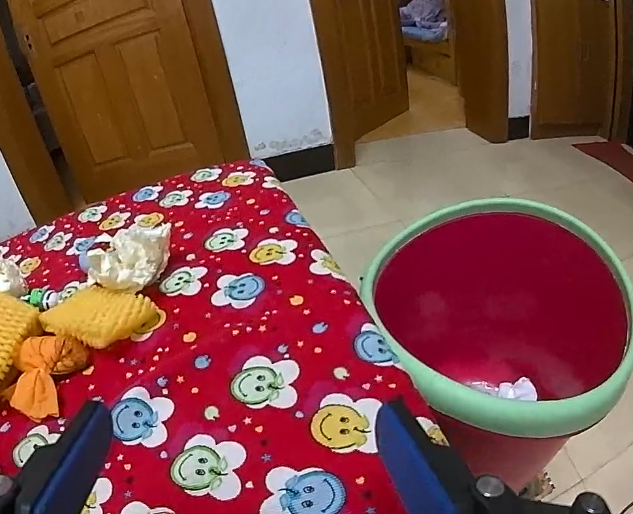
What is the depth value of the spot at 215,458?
17.4 cm.
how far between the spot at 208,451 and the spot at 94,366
10.9 cm.
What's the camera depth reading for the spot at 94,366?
22.8 cm.
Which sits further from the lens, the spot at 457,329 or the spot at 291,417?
The spot at 457,329.
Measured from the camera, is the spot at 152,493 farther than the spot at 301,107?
No.
